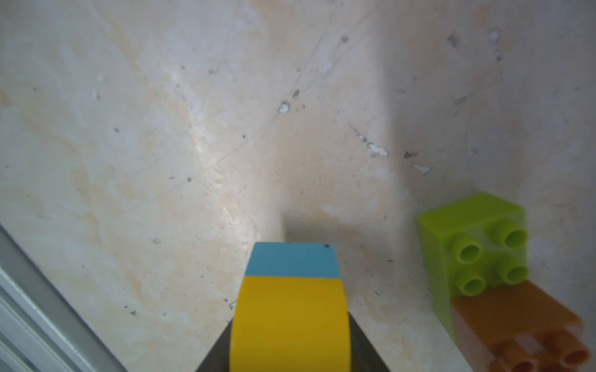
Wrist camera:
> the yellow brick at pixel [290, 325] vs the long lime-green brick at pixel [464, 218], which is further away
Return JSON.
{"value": "long lime-green brick"}
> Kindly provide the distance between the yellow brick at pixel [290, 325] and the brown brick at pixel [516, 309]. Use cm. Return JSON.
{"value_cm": 9.0}
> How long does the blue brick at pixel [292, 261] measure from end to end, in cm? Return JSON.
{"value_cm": 3.4}
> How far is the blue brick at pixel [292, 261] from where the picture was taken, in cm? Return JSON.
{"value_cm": 7.9}
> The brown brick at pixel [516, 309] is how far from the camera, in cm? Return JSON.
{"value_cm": 8.1}
